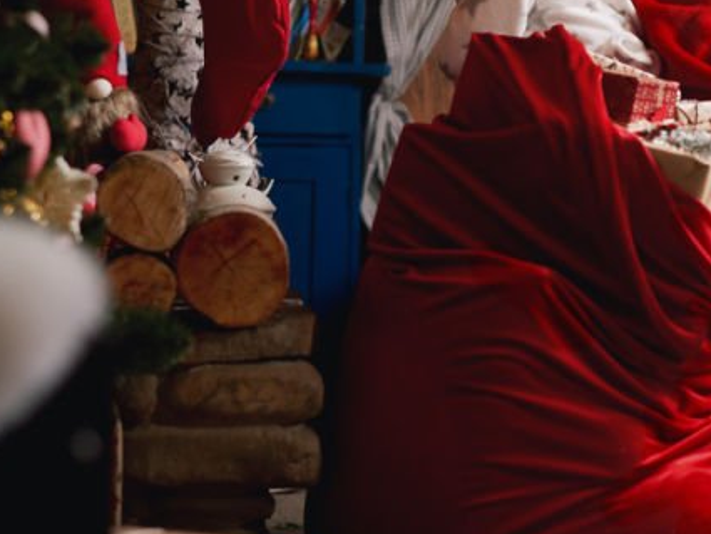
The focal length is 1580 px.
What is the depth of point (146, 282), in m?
2.21
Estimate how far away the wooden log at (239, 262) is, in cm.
223.8
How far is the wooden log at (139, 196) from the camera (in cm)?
219.9
